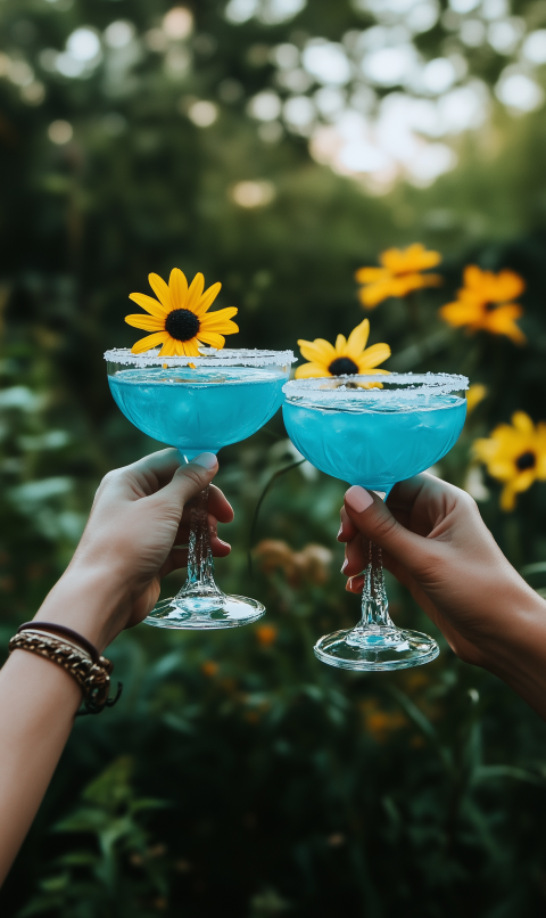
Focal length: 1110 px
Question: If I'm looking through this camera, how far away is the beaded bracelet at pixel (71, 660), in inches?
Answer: 23.7 inches

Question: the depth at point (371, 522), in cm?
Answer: 64.9 centimetres

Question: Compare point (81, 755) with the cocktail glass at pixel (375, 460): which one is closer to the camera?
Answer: The cocktail glass at pixel (375, 460)

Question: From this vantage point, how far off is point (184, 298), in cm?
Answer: 66.6 centimetres

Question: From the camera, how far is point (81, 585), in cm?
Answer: 62.8 centimetres

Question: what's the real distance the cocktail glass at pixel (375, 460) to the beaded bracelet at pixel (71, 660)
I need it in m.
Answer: 0.204 metres

